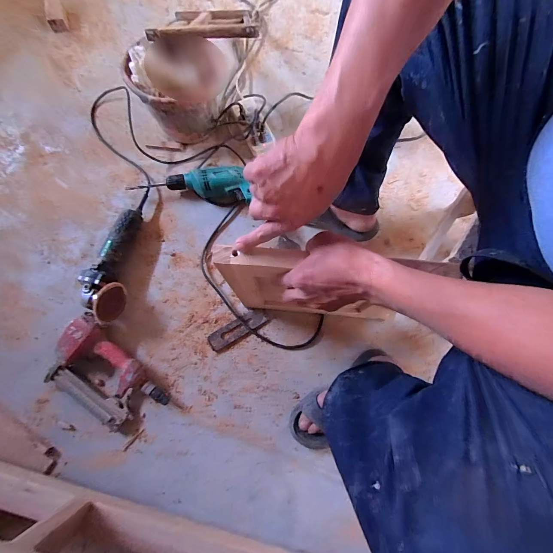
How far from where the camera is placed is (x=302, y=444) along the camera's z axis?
0.593 meters

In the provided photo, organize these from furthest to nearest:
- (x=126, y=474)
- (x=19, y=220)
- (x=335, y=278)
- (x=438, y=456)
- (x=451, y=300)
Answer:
(x=19, y=220) > (x=126, y=474) > (x=335, y=278) > (x=451, y=300) > (x=438, y=456)

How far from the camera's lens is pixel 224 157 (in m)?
0.814

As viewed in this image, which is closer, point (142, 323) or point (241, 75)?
point (142, 323)

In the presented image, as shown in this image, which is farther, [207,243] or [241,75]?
[241,75]

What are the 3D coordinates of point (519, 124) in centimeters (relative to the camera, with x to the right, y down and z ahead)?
(26.2, -16.4, 29.6)

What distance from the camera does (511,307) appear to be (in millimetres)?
229

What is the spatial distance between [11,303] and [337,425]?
0.803 metres

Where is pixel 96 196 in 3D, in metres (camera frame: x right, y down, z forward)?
(-0.503, -0.223, 0.767)

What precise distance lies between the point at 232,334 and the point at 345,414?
31.9cm

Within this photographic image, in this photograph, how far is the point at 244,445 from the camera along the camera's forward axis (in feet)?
1.976

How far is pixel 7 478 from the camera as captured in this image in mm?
528

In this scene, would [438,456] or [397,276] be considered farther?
[397,276]

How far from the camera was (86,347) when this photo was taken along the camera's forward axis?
0.603 m

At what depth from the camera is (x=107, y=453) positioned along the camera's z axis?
0.596 meters

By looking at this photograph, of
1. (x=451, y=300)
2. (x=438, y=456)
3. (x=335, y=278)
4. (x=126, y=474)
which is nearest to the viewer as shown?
(x=438, y=456)

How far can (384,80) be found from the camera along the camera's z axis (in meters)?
0.236

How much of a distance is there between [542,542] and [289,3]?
1.437m

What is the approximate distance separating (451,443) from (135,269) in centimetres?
72.0

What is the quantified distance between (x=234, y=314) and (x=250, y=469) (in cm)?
33.7

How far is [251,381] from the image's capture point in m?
0.644

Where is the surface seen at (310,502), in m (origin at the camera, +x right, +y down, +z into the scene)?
(0.071, 0.476, 0.577)

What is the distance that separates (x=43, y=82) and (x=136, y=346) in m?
0.897
